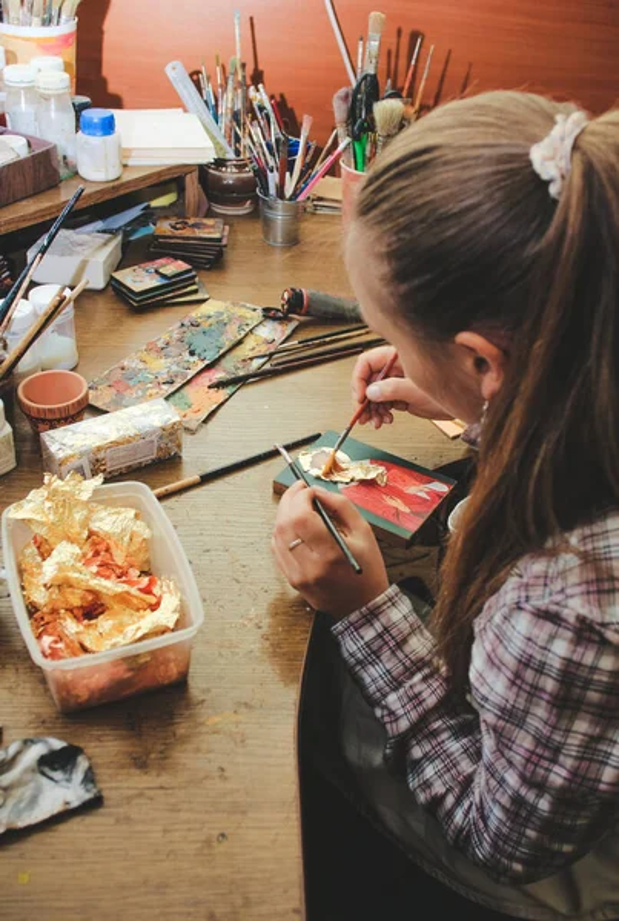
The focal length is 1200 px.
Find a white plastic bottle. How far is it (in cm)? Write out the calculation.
Location: (57, 117)
Opposite edges: (49, 71), (68, 177)
Size in pixels = √((68 − 49)² + (177 − 71)²) = 108 px
True size ≈ 11.9 cm
Depth = focal length × true size ÷ size in pixels = 1200 × 11.9 ÷ 108 = 132.2 cm
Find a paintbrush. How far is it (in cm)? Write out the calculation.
Location: (229, 468)
Opposite edges: (155, 495), (318, 436)
Size in pixels = √((318 − 155)² + (495 − 436)²) = 173 px
True size ≈ 15.4 cm
Depth = focal length × true size ÷ size in pixels = 1200 × 15.4 ÷ 173 = 106.8 cm
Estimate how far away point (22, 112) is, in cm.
131.8
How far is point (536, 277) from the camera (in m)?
0.774
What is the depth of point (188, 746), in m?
0.856
